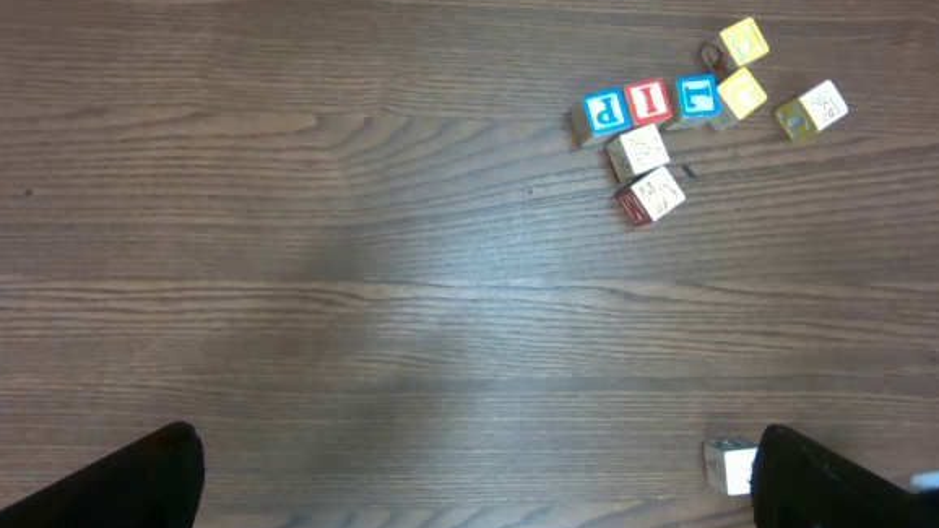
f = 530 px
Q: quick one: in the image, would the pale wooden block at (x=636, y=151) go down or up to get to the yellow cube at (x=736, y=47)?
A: up
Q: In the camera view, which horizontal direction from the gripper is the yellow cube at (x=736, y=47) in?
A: right
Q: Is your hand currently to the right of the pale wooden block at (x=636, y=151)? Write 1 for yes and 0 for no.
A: 0
